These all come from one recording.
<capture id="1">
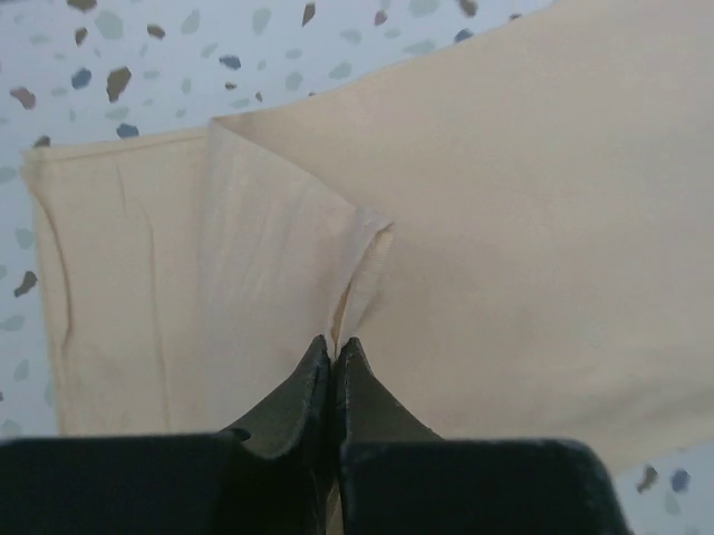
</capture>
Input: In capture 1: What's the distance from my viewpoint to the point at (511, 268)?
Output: 11.6 in
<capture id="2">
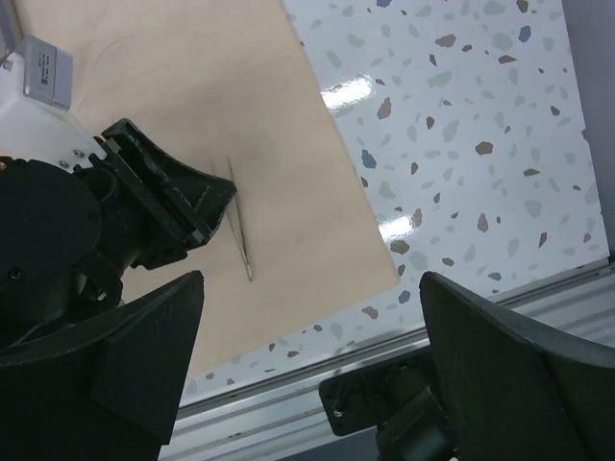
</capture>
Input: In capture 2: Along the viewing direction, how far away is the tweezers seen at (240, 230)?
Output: 15.6 in
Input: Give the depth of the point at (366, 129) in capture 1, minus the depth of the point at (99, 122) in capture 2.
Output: -2.6 in
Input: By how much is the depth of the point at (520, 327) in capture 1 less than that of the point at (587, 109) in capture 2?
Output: 3.9 in
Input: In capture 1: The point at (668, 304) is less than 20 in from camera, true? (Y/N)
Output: Y
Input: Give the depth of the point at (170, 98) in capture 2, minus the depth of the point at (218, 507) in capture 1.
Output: 13.2 in
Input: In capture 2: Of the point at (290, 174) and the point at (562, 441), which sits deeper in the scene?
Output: the point at (290, 174)
